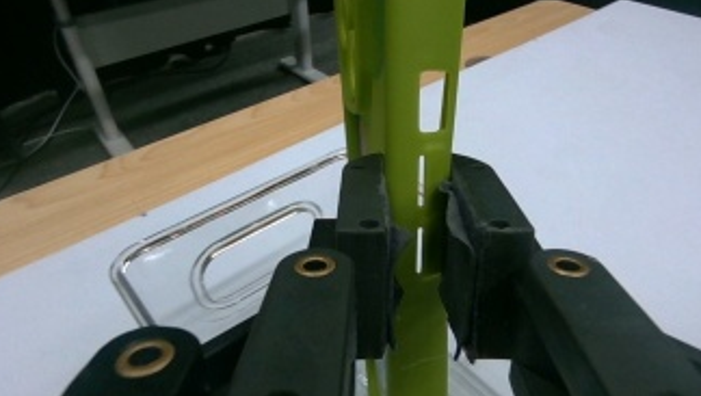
The thin green case at (405, 85) lies at roughly 9 cm from the camera.
From the viewpoint of this photo, the spot at (425, 61) is 9 cm away.
The depth at the spot at (377, 338) is 9 cm.
The nearer to the camera, of the spot at (535, 306) and the spot at (587, 243), is the spot at (535, 306).
Between the spot at (559, 226) and the spot at (284, 50), the object deeper in the scene is the spot at (284, 50).
